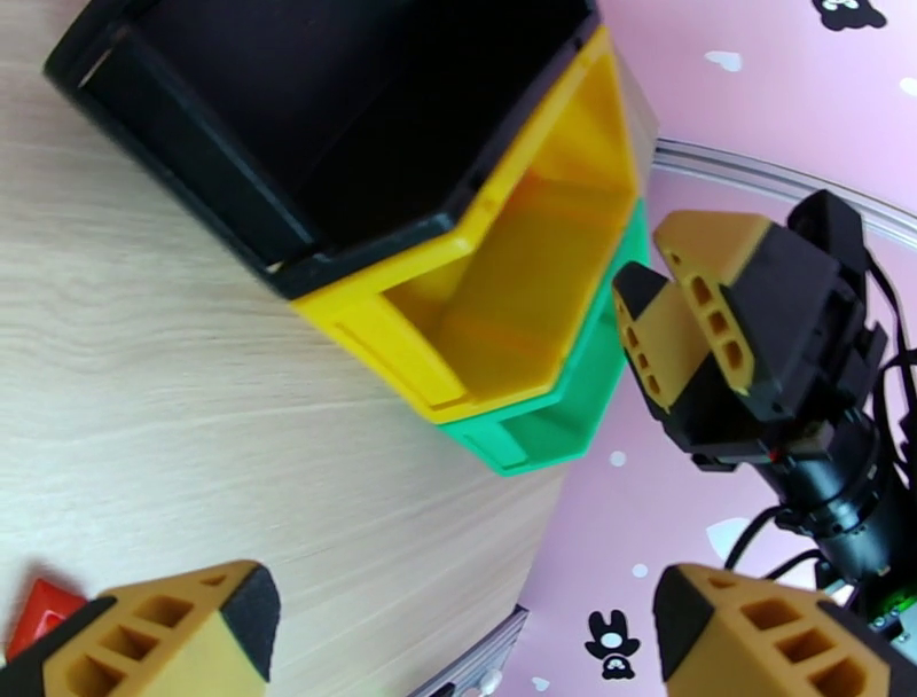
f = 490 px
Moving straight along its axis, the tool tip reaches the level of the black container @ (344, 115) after 5.8 in.
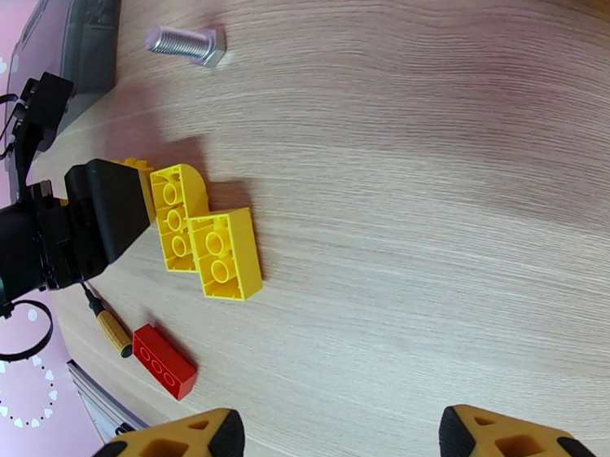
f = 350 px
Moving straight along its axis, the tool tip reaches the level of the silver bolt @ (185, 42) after 4.8 in.
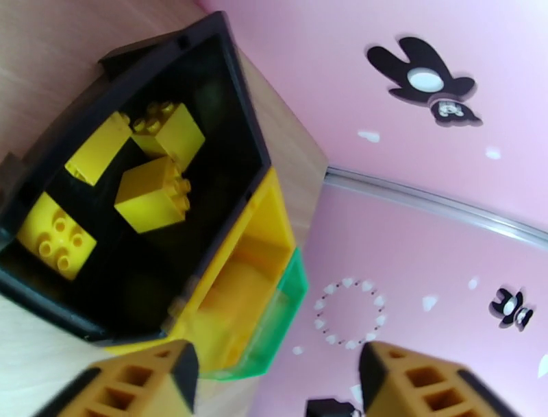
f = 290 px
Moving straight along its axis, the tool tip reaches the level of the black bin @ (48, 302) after 0.6 in.
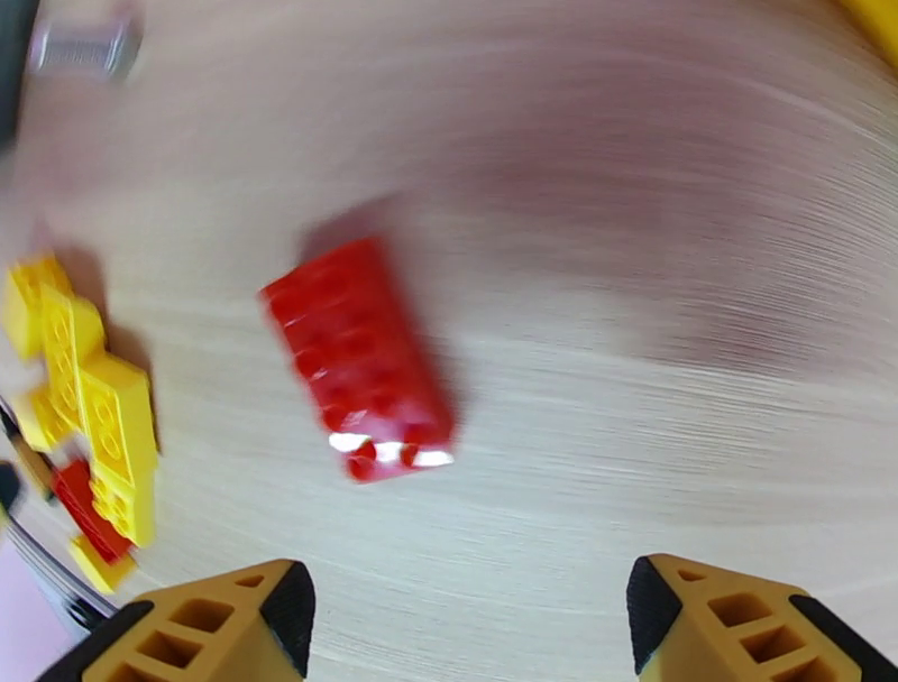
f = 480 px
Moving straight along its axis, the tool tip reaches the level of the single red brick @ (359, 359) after 1.9 in.
